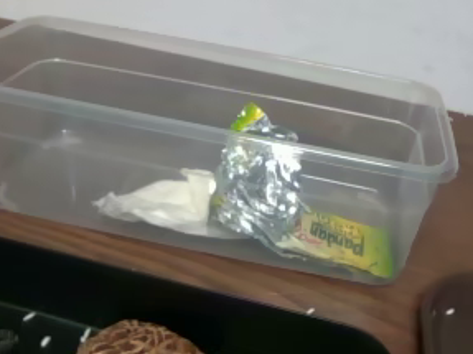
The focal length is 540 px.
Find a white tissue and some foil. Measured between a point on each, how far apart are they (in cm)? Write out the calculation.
White tissue: at (168, 204), depth ~ 34.1 cm
Foil: at (256, 204), depth ~ 33.2 cm
Difference in the image plane ~ 5.6 cm
Depth difference = 34.1 - 33.2 = 0.9 cm
Distance = sqrt(difference in the image plane**2 + depth difference**2) = sqrt(5.6**2 + 0.9**2) = 5.7 cm
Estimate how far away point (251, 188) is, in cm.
32.3
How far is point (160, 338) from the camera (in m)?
0.261
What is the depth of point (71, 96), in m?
0.425
